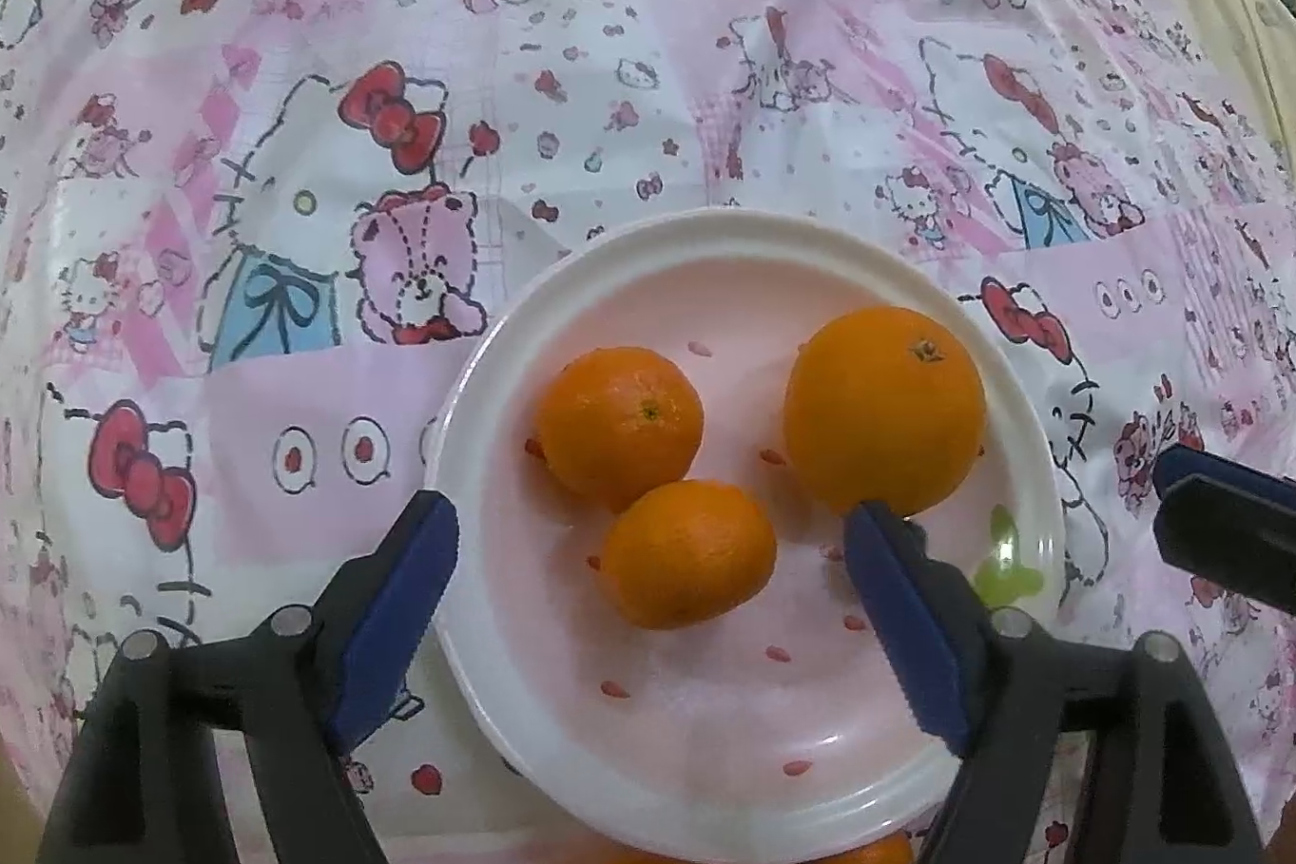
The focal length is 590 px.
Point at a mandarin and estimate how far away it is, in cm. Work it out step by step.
Location: (622, 417)
Edge pixels: (547, 463), (690, 384)
Apparent size = sqrt((690 - 547)**2 + (463 - 384)**2) = 163 px
True size ~ 4.3 cm
Depth = focal length * true size / apparent size = 590 * 4.3 / 163 = 15.6 cm
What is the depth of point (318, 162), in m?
0.181
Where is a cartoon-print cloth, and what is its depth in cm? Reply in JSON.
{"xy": [426, 18], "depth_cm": 22.7}
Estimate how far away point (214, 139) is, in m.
0.179
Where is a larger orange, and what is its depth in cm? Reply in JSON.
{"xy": [885, 392], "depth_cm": 14.4}
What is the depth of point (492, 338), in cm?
15.7
